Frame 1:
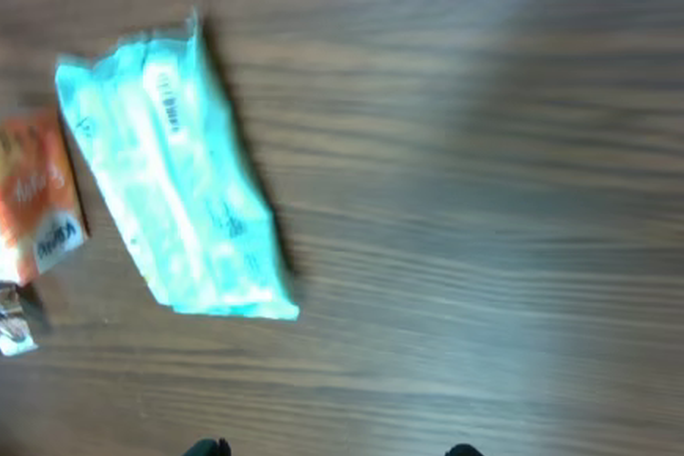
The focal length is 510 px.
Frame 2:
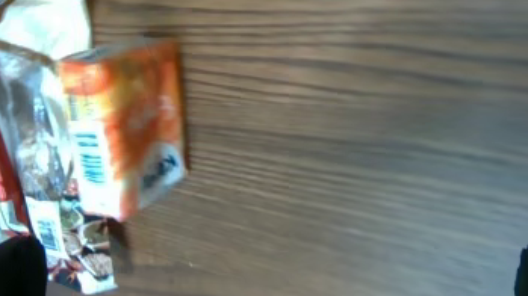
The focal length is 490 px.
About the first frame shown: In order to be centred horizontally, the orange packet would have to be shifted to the right.
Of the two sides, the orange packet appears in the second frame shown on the left.
